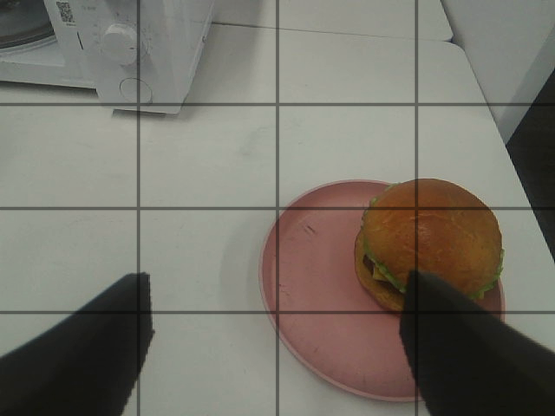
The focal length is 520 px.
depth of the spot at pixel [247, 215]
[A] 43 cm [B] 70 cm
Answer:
A
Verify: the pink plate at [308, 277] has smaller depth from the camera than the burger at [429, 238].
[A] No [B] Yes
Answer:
A
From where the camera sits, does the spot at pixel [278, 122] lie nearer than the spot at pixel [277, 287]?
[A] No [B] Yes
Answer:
A
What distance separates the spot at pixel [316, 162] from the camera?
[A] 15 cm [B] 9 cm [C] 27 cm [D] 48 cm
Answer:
D
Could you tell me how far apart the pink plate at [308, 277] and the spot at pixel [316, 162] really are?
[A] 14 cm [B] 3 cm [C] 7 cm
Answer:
A
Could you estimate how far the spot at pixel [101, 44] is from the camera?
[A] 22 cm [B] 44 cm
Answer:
B
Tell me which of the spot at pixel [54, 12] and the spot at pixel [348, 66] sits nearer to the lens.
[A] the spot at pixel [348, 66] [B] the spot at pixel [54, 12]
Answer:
B
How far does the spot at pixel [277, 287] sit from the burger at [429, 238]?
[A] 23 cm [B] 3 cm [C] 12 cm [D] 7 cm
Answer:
C
